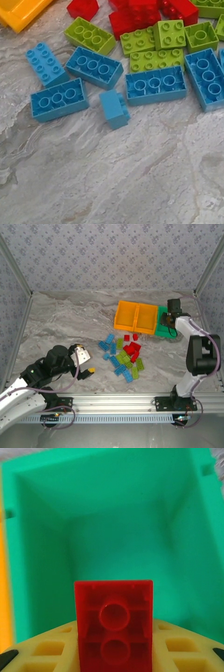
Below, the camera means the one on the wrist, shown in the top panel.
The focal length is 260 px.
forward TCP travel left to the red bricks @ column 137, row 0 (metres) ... 0.249
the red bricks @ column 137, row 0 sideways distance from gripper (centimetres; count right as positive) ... 1.9
